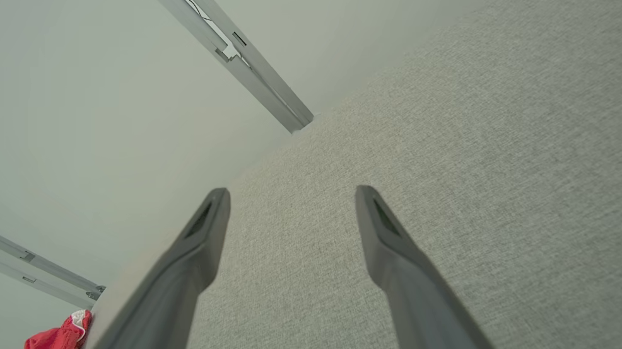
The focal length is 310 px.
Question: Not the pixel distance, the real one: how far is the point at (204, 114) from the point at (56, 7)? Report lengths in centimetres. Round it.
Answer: 36

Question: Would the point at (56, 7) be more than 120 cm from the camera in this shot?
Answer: no

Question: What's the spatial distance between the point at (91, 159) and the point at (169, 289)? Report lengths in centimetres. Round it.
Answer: 91

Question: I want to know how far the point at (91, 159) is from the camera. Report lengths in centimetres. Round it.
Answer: 78

